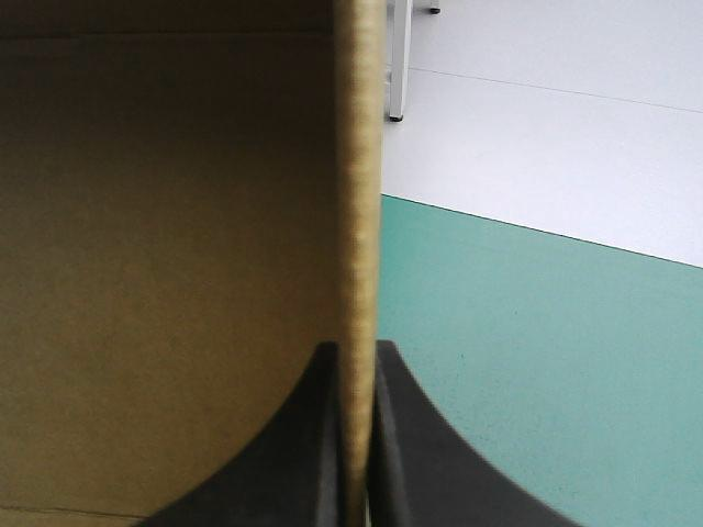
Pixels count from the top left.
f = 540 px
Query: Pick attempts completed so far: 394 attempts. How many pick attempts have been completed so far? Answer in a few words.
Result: 394 attempts
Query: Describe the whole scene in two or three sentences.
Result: A large, plain brown surface that looks like cardboard fills the left side of the view, with a blurry tan edge running down the middle. To the right are a green surface and a pale area beyond it, with part of a white post or leg near the top. Dark gripper fingers reach in from the bottom.
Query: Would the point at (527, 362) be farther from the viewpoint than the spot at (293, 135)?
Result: yep
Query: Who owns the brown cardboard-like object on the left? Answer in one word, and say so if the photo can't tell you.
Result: Unknown
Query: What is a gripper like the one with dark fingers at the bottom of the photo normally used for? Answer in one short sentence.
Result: It is used to grasp and hold objects.
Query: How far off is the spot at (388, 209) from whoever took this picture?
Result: I'd estimate 73.2 centimeters.
